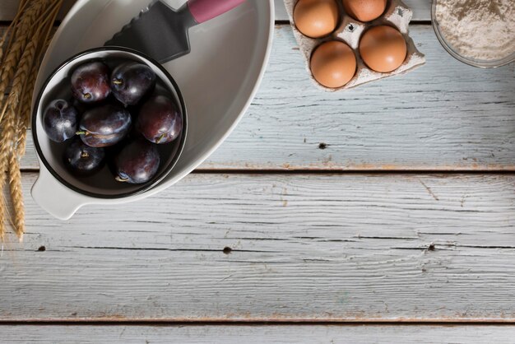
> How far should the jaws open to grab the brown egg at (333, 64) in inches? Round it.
2 inches.
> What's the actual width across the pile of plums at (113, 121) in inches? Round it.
5 inches.
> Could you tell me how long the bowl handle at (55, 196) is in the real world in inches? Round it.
2 inches.
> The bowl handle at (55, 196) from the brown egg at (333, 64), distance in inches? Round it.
11 inches.
